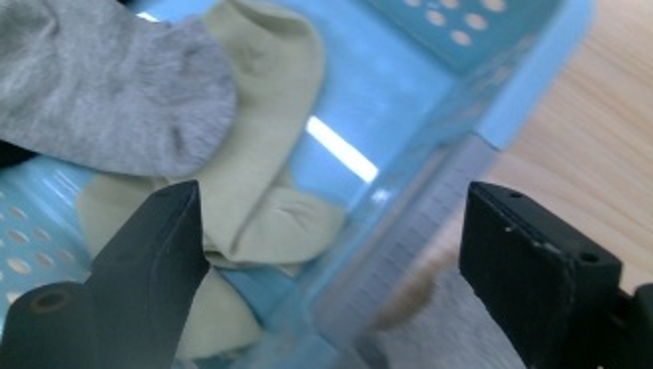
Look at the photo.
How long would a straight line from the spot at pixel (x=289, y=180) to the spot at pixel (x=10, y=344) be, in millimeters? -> Around 163 millimeters.
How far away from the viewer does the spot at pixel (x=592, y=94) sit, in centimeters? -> Looks like 23.3 centimeters.
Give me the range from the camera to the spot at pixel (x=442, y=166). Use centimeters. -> I'd estimate 14.3 centimeters.
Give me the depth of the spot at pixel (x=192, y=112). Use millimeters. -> Close to 190 millimeters.
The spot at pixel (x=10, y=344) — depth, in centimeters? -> It's about 5.2 centimeters away.
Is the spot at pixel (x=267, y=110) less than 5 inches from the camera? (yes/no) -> no
